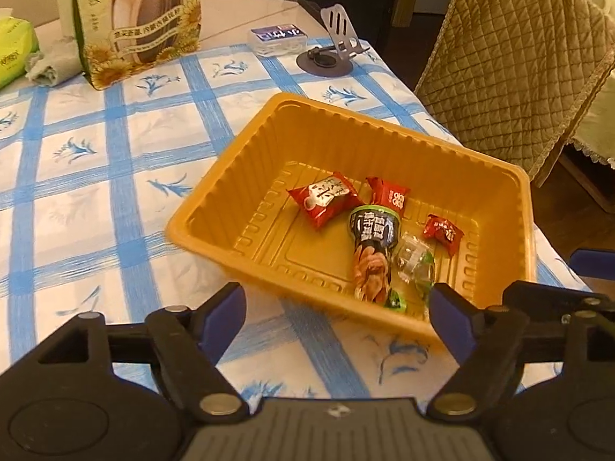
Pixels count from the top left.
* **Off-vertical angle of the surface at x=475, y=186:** 14 deg
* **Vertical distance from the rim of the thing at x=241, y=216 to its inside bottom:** 6.5 cm
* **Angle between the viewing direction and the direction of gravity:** 39 deg
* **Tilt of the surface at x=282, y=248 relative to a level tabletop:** 1 deg
